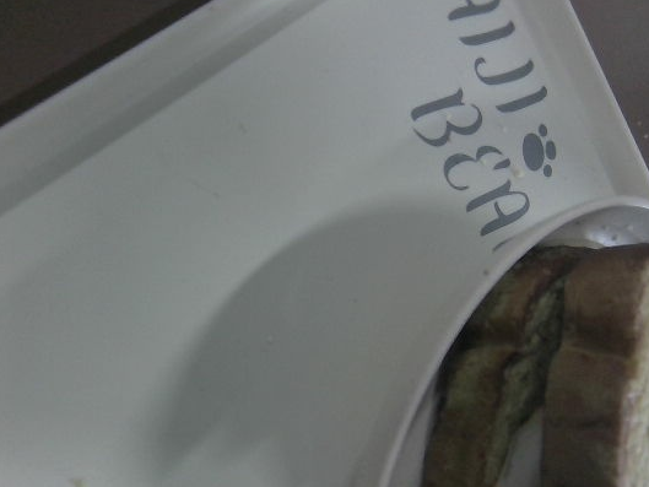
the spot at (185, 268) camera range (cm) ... 16.2
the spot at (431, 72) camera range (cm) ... 21.0
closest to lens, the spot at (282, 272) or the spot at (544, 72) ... spot at (282, 272)
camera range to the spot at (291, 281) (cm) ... 17.9
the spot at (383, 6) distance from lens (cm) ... 20.0
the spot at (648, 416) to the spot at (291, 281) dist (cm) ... 10.2
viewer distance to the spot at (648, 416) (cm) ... 13.7
